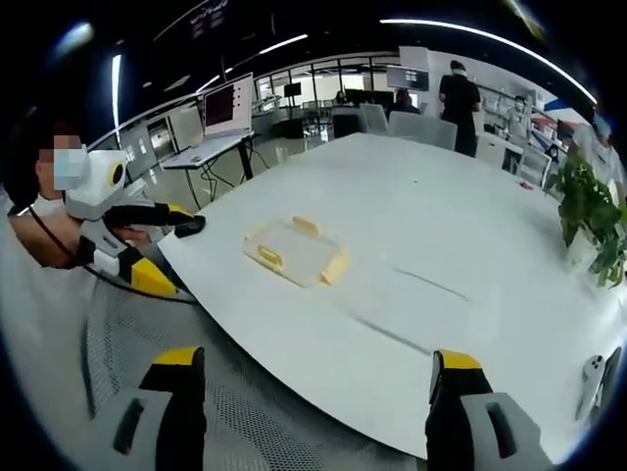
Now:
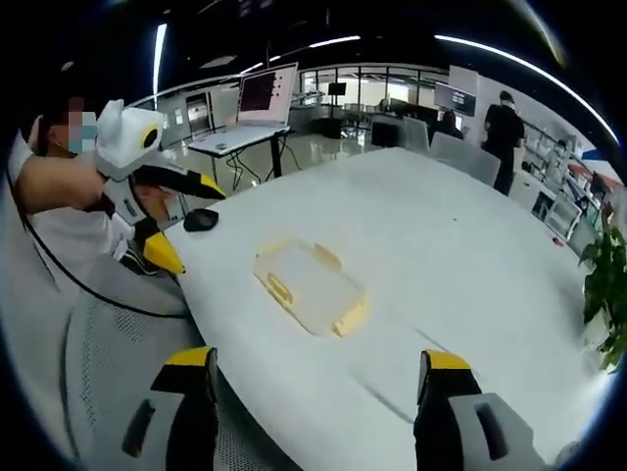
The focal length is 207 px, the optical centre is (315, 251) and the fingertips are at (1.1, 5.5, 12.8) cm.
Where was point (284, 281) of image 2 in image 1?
[273, 249]
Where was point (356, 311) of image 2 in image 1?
[336, 260]
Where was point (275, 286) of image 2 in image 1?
[266, 255]
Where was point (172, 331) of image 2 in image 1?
[184, 316]
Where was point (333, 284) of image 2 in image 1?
[313, 247]
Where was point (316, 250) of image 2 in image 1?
[295, 224]
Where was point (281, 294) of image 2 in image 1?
[271, 261]
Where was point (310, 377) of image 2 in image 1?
[307, 321]
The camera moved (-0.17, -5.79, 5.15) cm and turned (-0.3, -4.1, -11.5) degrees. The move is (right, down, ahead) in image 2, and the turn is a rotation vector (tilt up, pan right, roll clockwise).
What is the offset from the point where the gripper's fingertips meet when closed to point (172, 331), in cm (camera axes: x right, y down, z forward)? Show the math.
In image 1: (184, 316)
Lens distortion: too large to triangulate
Depth ≈ 22.4 cm
Right of the camera ≈ -20.0 cm
Down from the camera ≈ 11.2 cm
Offset = (right, down, depth) - fingertips = (-20.0, 11.2, 22.4) - (1.1, 5.5, 12.8) = (-21.1, 5.7, 9.6) cm
Between the fingers? no
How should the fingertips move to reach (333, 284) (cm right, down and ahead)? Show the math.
In image 1: (313, 247)
Lens distortion: small
With the camera's turn undone = (313, 247) rotated by (0.3, 4.1, 11.5) degrees = (329, 247)
Parallax in y = 247 - 284 = -37 px
Pixels from centre = 247 - 251 = -4 px
Depth = (focal length · move down - pixels from centre · move ahead) / parallax = (207 · (-5.79) - (-4) · 5.15) / (-37) = (-1198.53 - (-20.6)) / (-37) = -1177.93 / (-37) = 31.8 cm
Right of the camera = (x - centre x) · depth / focal length = (333 - 315) · 31.8 / 207 = 2.8 cm
Down from the camera = (y - centre y) · depth / focal length = (284 - 251) · 31.8 / 207 = 5.1 cm
Offset = (right, down, depth) - fingertips = (2.8, 5.1, 31.8) - (1.1, 5.5, 12.8) = (1.7, -0.4, 19.0) cm
Between the fingers? no
